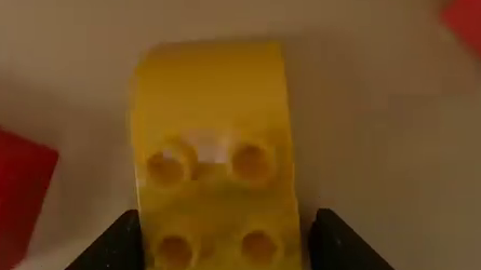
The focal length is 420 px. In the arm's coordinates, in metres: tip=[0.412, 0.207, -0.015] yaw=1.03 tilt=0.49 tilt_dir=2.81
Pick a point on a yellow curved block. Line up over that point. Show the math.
Yellow curved block: pixel (211, 135)
Where the gripper would land: (226, 233)
Offset right in the image ~ -0.002 m
Offset up in the image ~ 0.023 m
Image right, in the arm's axes = (cos(yaw), sin(yaw)) = (cos(1.03), sin(1.03)) = (0.515, 0.857)
Image up, in the arm's axes = (-sin(yaw), cos(yaw)) = (-0.857, 0.515)
Move = offset right * image right + offset up * image up = -0.002 * (0.515, 0.857) + 0.023 * (-0.857, 0.515) = (-0.021, 0.010) m
Target = tip + move = (0.412, 0.207) + (-0.021, 0.010) = (0.391, 0.217) m
Distance to move = sqrt((-0.021)**2 + 0.010**2) = 0.023 m
Already lined up (within 0.02 m)? 0.023 >= 0.02, so no
